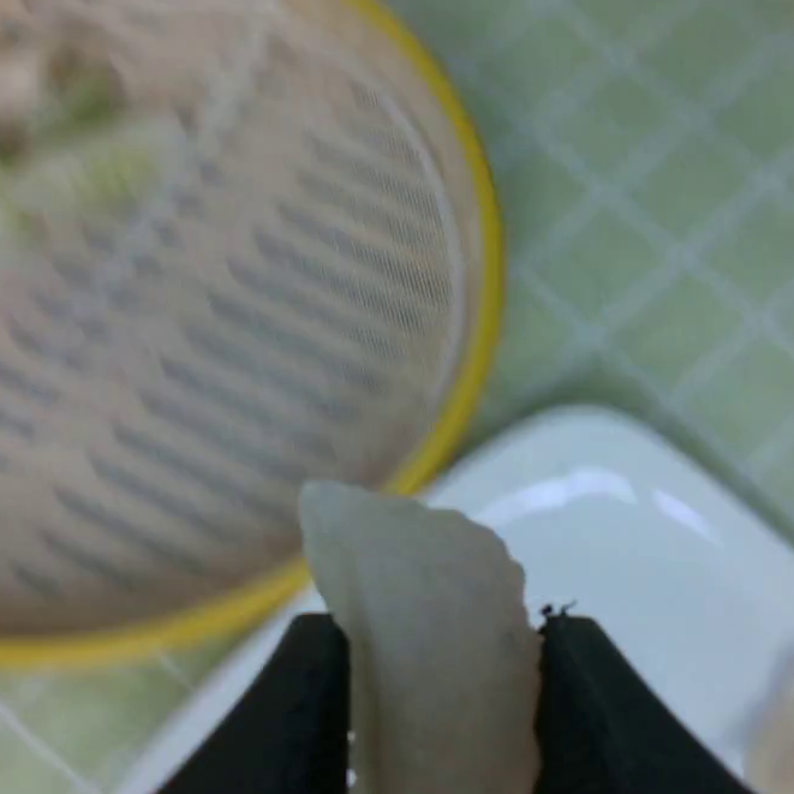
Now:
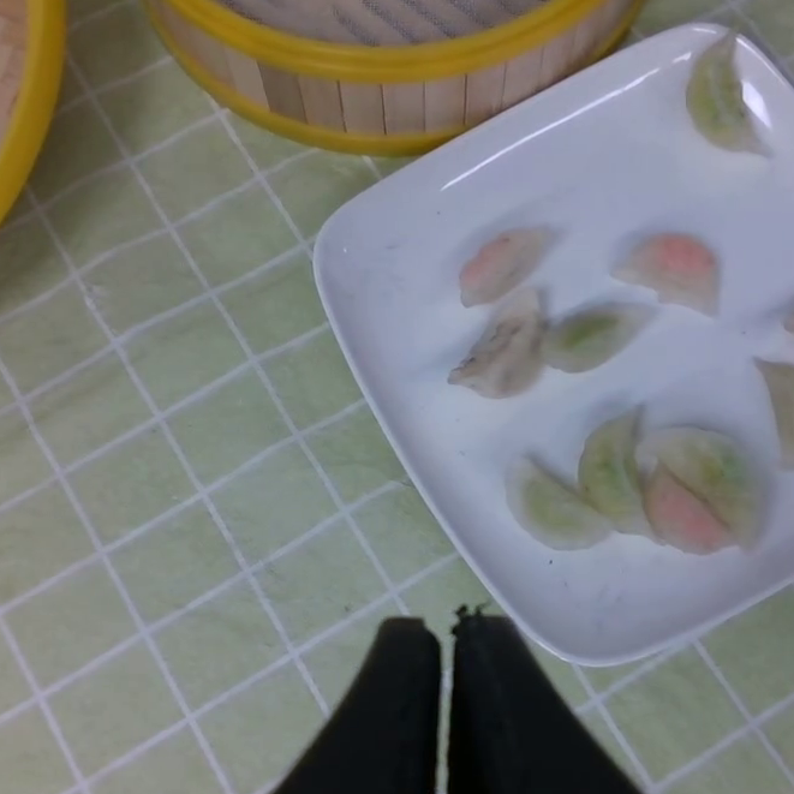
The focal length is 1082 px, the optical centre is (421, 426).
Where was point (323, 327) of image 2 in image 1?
out of view
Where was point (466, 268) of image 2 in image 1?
out of view
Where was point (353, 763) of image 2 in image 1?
on the gripper
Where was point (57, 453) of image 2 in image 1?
out of view
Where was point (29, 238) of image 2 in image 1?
out of view
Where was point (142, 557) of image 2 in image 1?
out of view
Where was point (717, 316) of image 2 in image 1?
hidden
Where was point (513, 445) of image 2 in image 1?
out of view
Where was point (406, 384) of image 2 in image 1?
out of view
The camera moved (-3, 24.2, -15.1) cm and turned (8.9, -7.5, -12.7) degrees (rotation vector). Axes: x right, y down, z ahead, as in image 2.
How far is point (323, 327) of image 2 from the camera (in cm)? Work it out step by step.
Match in image 1: out of view, so can't triangulate
Depth ~ 48.3 cm
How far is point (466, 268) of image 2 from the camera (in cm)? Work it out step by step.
Match in image 1: out of view, so can't triangulate
Depth ~ 48.0 cm
